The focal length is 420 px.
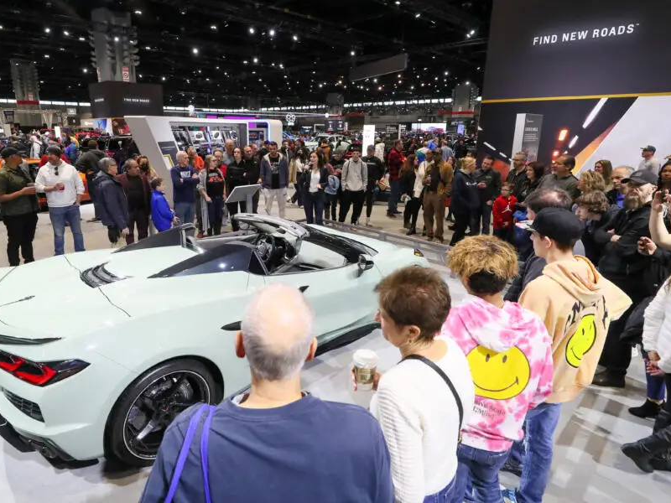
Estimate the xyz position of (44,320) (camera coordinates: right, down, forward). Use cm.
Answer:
(-152, 36, 215)

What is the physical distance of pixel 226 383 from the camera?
2539mm

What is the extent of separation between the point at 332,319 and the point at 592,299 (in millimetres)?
1874

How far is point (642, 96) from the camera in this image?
735 cm

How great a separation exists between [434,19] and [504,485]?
57.3 feet

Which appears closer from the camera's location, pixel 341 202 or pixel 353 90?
pixel 341 202

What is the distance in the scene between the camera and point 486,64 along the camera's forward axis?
30.2 feet

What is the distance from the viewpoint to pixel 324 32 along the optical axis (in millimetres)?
18465

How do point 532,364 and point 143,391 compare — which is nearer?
point 532,364

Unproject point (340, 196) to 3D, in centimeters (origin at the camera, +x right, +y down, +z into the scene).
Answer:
(10, -105, 790)

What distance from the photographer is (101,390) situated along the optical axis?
79.9 inches

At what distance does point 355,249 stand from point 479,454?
2258mm

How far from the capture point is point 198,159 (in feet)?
26.7

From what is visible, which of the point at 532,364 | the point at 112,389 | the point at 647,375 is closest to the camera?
the point at 532,364

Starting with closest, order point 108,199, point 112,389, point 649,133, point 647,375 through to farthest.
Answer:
point 112,389 → point 647,375 → point 108,199 → point 649,133

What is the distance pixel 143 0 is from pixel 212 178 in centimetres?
1289

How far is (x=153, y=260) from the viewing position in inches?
117

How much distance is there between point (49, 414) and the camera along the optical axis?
195 centimetres

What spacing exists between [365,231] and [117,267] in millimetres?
4853

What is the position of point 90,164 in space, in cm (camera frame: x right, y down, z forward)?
(-511, -181, 861)

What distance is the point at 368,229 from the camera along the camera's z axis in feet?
23.0

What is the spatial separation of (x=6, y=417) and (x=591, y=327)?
9.29 feet

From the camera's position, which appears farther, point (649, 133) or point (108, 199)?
point (649, 133)
